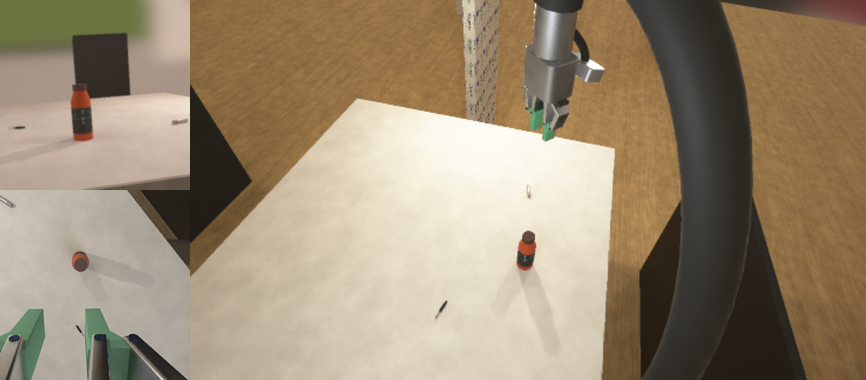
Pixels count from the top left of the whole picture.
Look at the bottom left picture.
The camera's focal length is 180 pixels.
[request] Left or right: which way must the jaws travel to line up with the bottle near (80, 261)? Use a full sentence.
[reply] For alignment with the bottle near (80, 261), the direction of travel is right.
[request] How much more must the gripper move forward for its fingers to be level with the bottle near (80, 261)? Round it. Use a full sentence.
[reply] The approach depth from the fingertips to the bottle near (80, 261) is about 28 cm.
